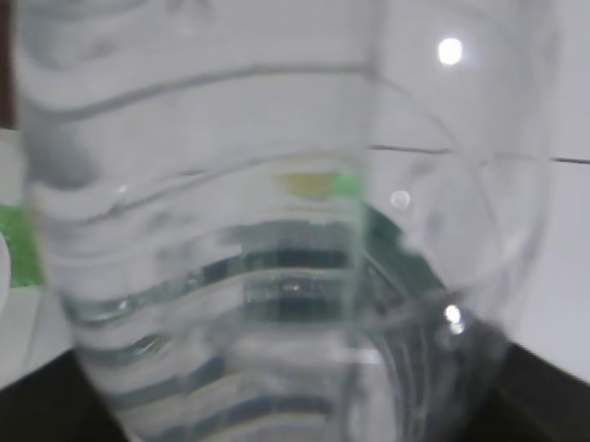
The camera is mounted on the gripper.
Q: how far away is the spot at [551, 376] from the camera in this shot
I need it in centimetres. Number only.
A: 7.2
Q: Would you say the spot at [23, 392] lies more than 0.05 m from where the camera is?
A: Yep.
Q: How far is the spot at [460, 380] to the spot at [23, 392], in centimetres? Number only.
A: 6.9
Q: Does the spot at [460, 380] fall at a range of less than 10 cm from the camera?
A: Yep.
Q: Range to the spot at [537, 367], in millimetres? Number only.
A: 75
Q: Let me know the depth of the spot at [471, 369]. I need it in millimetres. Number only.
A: 77
